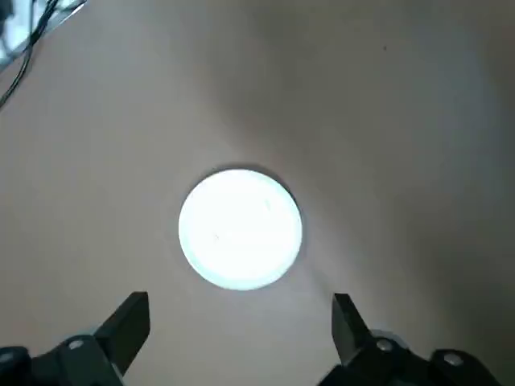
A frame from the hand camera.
[INFO] the bright circle depth along approach from the jaw tips (cm): 32
[INFO] the bright circle side relative to gripper (left/right): left
